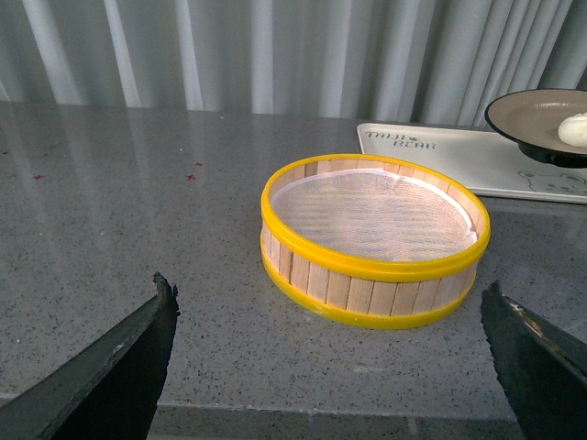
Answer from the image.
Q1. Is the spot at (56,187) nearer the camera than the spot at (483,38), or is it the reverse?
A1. Between the spot at (483,38) and the spot at (56,187), the nearer to the camera turns out to be the spot at (56,187).

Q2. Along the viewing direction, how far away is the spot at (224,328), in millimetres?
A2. Judging by eye, the spot at (224,328) is 292 millimeters from the camera.

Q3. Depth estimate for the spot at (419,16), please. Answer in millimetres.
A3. The distance from the camera to the spot at (419,16) is 675 millimeters.

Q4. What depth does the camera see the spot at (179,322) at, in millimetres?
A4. The distance between the lens and the spot at (179,322) is 296 millimeters.

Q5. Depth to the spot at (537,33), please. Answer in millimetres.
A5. From where the picture was taken, the spot at (537,33) is about 686 millimeters away.

